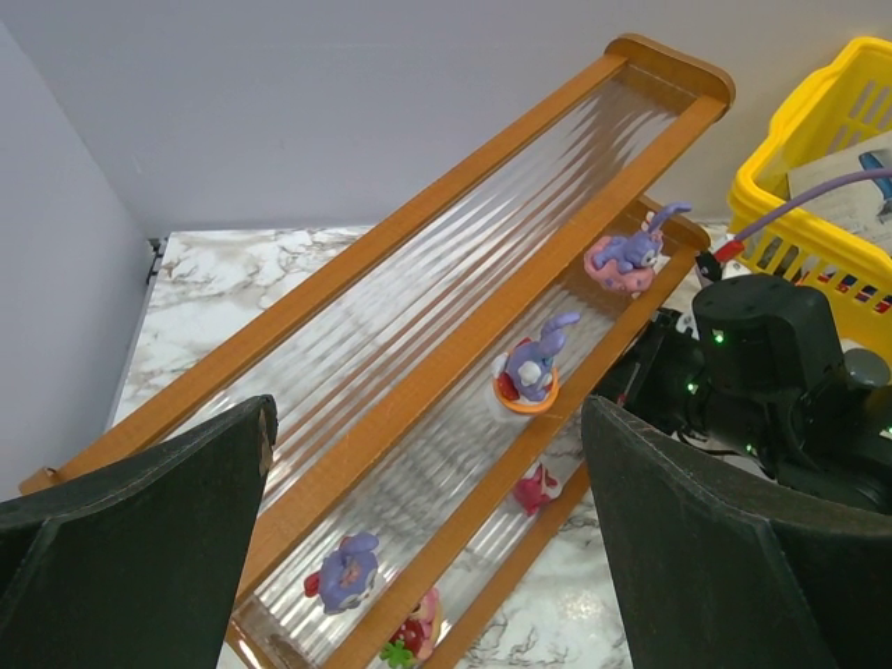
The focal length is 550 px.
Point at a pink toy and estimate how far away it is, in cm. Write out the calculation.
Pixel: (537, 488)
Edges: (520, 503), (551, 475)
Apparent span = sqrt((551 - 520)**2 + (503 - 475)**2) = 42 px
Actual span ~ 3.8 cm
Depth = focal length * actual span / apparent span = 550 * 3.8 / 42 = 49.8 cm
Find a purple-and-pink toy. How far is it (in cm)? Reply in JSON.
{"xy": [342, 584], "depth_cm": 29.5}
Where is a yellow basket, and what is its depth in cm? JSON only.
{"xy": [841, 105], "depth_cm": 59.9}
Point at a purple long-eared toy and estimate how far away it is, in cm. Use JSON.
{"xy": [531, 361], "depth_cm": 35.2}
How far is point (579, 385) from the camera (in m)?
0.43
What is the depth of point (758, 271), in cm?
48.5
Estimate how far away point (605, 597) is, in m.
0.49
